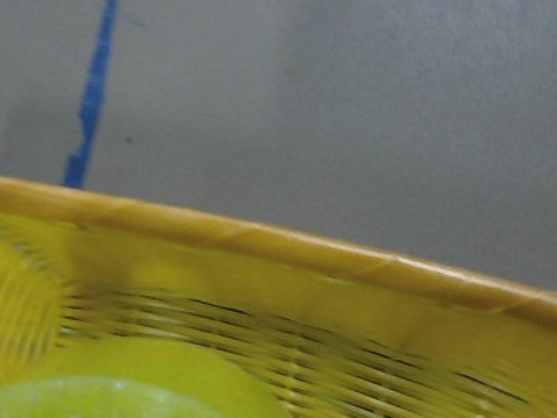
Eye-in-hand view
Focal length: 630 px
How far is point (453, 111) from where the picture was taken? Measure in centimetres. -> About 26.1 centimetres.
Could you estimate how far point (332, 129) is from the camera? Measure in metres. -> Point (332, 129) sits about 0.266 metres away.
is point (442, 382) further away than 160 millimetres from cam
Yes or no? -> yes
